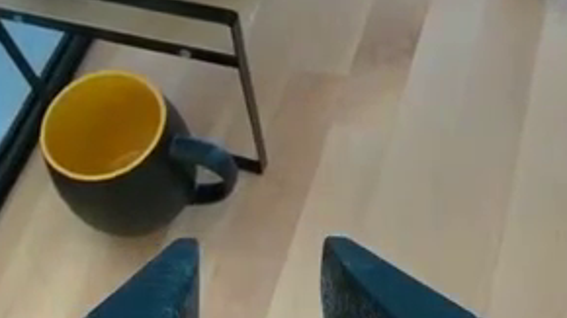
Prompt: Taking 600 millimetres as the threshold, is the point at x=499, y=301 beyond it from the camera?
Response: No

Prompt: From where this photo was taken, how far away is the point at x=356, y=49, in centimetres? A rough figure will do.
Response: Approximately 56 centimetres

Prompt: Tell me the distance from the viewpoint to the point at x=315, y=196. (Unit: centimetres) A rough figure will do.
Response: Approximately 49 centimetres

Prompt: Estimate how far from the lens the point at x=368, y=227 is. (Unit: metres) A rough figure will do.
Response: Approximately 0.48 metres

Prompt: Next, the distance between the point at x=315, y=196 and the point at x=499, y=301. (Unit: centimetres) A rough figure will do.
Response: Approximately 14 centimetres

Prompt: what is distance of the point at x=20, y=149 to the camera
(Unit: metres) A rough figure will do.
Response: Approximately 0.52 metres

